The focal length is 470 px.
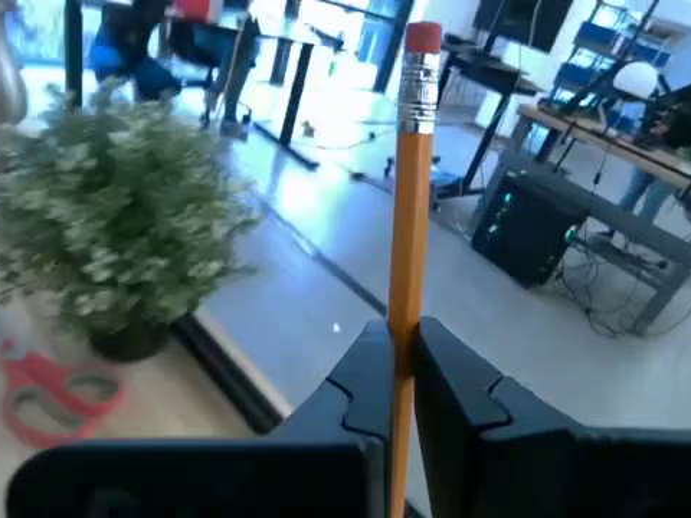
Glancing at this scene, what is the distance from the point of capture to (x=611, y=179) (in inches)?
103.46

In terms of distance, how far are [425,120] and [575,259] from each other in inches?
125.91

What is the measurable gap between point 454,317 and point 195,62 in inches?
80.63

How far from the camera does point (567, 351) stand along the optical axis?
6.939 feet

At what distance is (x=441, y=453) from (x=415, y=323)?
0.102 feet

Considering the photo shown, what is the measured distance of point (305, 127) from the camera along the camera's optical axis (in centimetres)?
363.7

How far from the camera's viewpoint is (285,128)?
3.22 m

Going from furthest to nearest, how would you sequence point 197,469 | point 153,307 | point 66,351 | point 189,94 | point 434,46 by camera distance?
point 189,94
point 66,351
point 153,307
point 434,46
point 197,469

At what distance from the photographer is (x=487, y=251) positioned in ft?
8.84

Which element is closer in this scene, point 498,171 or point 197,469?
point 197,469

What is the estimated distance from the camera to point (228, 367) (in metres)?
0.41

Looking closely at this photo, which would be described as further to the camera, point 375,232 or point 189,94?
point 189,94

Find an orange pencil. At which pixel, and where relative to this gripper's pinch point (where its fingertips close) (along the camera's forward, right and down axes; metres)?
[408,245], offset (-0.014, 0.000, -0.021)

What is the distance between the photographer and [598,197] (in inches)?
95.29

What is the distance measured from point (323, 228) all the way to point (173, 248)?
218.5cm

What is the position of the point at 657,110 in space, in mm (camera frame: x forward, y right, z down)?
(2307, 1581, -756)

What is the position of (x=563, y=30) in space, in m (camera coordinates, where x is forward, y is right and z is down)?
(2.515, 1.199, -1.254)

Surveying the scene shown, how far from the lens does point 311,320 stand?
1.84 m
